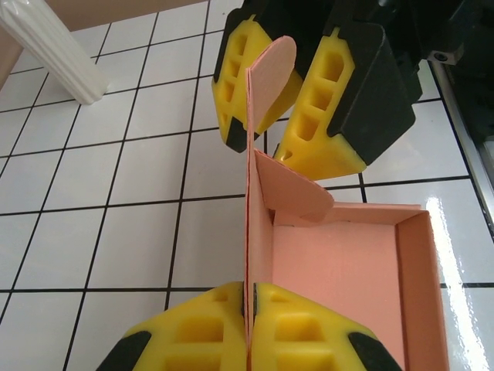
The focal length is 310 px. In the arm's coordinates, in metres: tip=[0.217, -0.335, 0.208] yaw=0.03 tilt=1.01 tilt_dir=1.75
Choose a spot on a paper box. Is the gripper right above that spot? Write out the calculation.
Paper box: at (360, 259)
Spot straight below the gripper: (302, 341)
Offset right in the picture ≈ 0.053 m
Offset up in the picture ≈ 0.053 m
Picture right, in the arm's axes = (cos(yaw), sin(yaw)) = (cos(0.03), sin(0.03)) = (1.000, 0.030)
Picture up, in the arm's axes = (-sin(yaw), cos(yaw)) = (-0.030, 1.000)
Move = offset right * picture right + offset up * picture up = 0.053 * (1.000, 0.030) + 0.053 * (-0.030, 1.000) = (0.051, 0.055) m
Goal = tip + move = (0.217, -0.335) + (0.051, 0.055) = (0.268, -0.280) m
Length of the move = sqrt(0.051^2 + 0.055^2) = 0.075 m
Lined up (within 0.02 m)? 0.075 >= 0.02, so no
